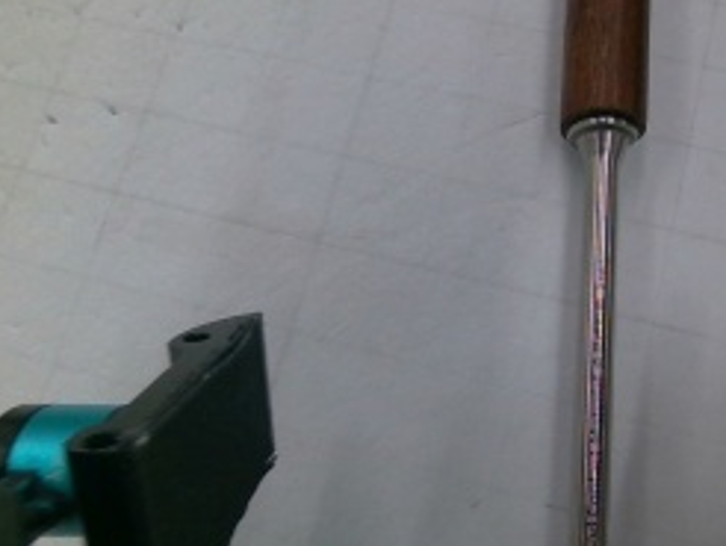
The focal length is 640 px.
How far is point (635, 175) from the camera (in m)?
0.136
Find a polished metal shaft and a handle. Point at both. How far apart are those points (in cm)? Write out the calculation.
Polished metal shaft: at (600, 137), depth ≈ 12.6 cm
Handle: at (594, 95), depth ≈ 12.3 cm
Gap in the image plane ≈ 0.8 cm
Depth gap = 12.6 − 12.3 = 0.3 cm
Straight-line distance = √(gap in the image plane² + depth gap²) = √(0.8² + 0.3²) = 0.9 cm
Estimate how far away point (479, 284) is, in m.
0.133
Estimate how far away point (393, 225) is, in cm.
13.6
